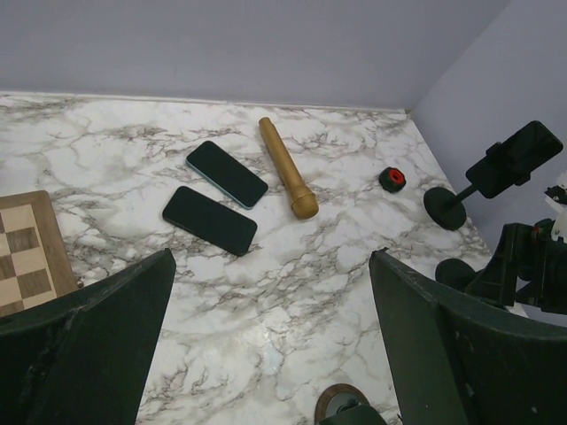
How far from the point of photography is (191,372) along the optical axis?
0.45 metres

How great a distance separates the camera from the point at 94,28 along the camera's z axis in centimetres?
51.9

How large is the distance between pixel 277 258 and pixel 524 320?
0.52 metres

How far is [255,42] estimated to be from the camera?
2.076ft

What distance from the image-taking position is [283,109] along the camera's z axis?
2.569 ft

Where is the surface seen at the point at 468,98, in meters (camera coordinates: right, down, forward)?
(0.454, -0.294, 0.855)

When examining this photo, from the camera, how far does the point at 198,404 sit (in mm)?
438

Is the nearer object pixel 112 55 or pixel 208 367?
pixel 208 367

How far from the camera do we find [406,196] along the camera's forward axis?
0.79 meters

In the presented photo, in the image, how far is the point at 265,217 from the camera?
61.8 centimetres

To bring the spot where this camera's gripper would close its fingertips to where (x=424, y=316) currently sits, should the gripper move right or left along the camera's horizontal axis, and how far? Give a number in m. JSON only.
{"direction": "right", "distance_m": 0.044}

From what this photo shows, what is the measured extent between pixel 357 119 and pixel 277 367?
622mm

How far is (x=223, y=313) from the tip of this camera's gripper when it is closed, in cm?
38.7

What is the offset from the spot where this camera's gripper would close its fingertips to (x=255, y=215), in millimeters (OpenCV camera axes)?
(-47, -21, 463)

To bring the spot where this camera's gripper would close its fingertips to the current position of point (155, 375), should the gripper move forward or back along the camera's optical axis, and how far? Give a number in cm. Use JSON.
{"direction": "forward", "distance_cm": 28.7}

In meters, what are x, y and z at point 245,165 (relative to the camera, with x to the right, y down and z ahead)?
(-0.076, -0.098, 0.661)

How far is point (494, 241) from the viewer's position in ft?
2.73

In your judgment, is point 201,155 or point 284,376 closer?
point 284,376

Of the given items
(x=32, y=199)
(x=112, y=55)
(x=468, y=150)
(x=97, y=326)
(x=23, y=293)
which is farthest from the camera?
(x=468, y=150)

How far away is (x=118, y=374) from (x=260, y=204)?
530mm

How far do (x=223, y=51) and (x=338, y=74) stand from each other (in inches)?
10.83

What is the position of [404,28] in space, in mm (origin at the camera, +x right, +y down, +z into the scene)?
(247, -392, 716)

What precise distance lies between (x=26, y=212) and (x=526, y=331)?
1.796ft

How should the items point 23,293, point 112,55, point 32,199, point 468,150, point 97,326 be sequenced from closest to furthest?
point 97,326, point 23,293, point 32,199, point 112,55, point 468,150

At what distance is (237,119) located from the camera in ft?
2.34

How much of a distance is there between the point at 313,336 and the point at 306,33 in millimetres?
543

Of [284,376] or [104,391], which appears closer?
[104,391]
